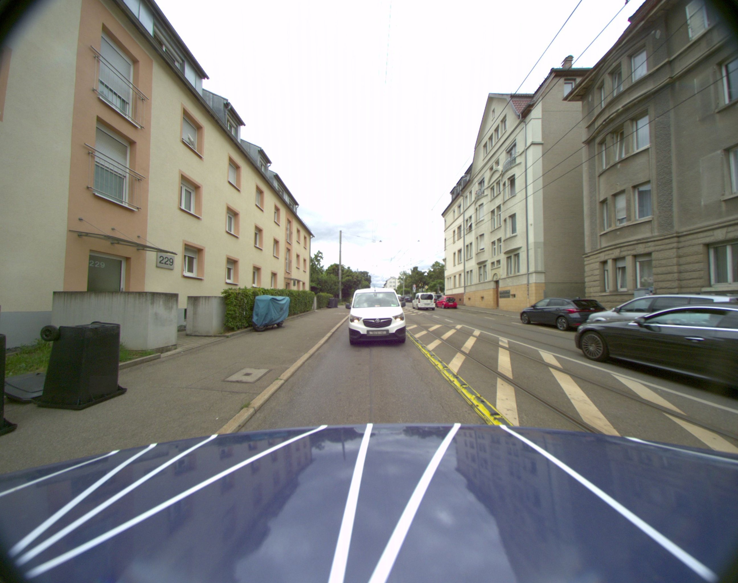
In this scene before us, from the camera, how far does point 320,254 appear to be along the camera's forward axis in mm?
41421

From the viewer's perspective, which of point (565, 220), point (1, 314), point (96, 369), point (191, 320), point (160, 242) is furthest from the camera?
point (565, 220)

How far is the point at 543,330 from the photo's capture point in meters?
12.6

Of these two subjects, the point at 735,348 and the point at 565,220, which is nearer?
the point at 735,348

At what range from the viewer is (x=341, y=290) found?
3613 cm

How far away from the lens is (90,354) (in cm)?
329

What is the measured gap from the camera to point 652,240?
11.2 m

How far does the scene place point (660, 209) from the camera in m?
11.0

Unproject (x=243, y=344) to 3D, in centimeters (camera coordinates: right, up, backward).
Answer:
(-389, -154, -797)

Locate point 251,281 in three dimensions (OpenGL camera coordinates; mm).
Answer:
(-7250, 799, -15766)

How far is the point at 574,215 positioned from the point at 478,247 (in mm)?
9745

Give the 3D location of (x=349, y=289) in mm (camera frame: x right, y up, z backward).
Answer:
(-3391, 814, -42459)

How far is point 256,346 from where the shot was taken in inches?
304

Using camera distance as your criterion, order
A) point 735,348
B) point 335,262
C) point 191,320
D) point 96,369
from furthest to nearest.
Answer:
1. point 335,262
2. point 191,320
3. point 735,348
4. point 96,369

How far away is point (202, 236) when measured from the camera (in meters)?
11.2

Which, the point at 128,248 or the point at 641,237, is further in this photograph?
the point at 641,237

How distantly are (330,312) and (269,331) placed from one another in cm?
1098

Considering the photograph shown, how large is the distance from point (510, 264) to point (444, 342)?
17.3m

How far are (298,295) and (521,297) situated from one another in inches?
677

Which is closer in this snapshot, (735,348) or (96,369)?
(96,369)

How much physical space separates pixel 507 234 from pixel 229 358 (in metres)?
23.6

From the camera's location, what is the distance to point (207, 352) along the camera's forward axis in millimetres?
6834

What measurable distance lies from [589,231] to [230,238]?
19874mm
